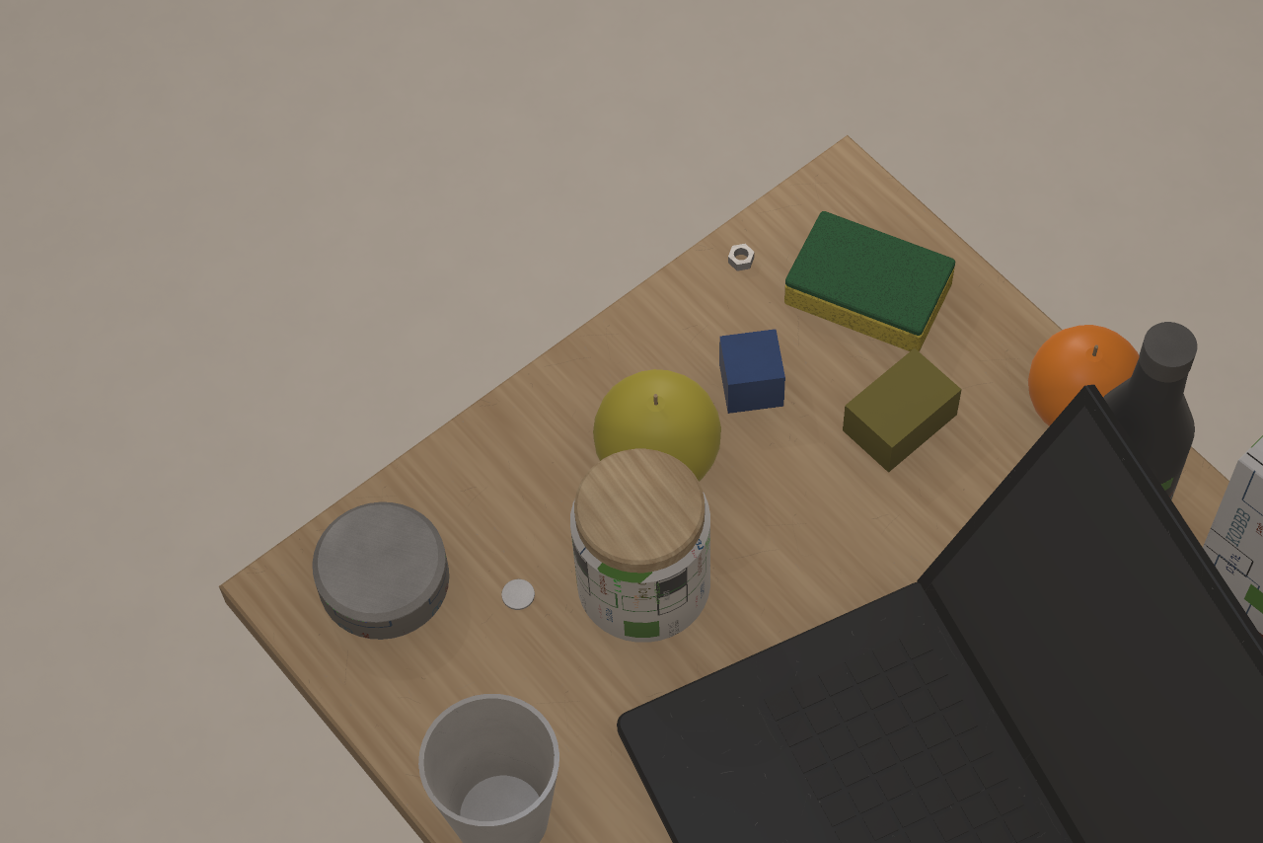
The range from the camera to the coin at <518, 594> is 5 feet.
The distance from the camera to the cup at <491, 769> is 5 feet.
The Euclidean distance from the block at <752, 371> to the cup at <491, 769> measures 1 foot.
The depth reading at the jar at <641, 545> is 5 feet.
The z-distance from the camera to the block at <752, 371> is 5 feet.
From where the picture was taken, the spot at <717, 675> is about 5 feet away.
